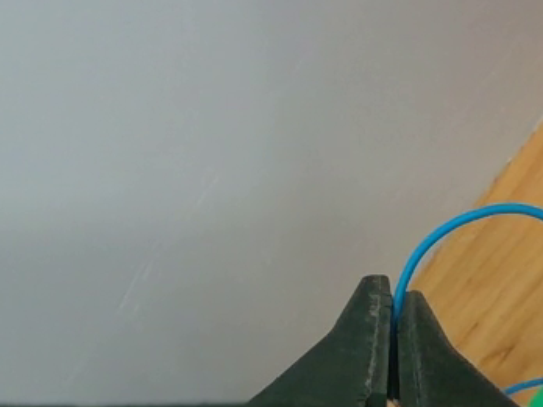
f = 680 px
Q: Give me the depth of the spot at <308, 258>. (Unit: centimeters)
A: 59.8 cm
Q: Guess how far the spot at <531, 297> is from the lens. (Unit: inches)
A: 21.1 in
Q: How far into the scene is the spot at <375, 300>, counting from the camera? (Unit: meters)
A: 0.129 m
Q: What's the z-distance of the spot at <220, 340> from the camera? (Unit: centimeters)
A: 61.1 cm
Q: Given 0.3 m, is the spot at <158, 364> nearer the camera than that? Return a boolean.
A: false
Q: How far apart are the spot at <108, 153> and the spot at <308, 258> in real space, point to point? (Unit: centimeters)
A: 19.3 cm
